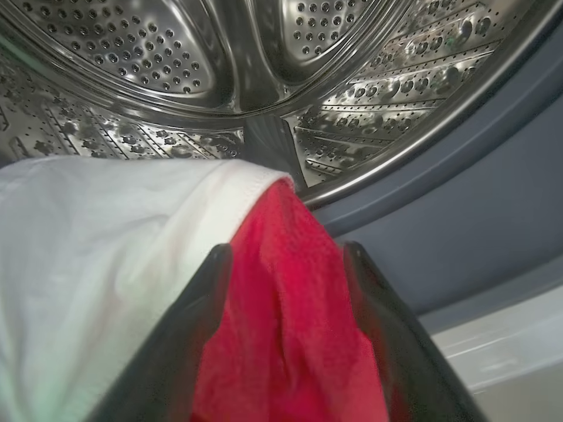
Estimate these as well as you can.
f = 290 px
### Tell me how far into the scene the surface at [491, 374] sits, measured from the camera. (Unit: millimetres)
About 159 mm from the camera.

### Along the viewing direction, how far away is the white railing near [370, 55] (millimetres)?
I can't spot any white railing.

